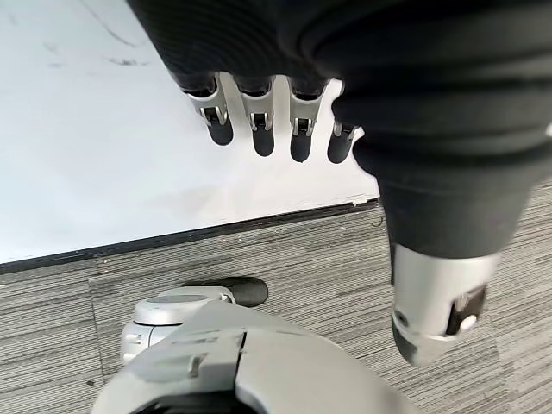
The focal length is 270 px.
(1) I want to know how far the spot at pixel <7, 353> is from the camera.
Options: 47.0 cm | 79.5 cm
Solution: 47.0 cm
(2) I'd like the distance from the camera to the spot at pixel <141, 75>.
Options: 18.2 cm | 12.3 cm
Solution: 18.2 cm
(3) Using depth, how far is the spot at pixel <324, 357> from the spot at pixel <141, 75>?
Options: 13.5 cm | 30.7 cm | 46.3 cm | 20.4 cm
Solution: 20.4 cm
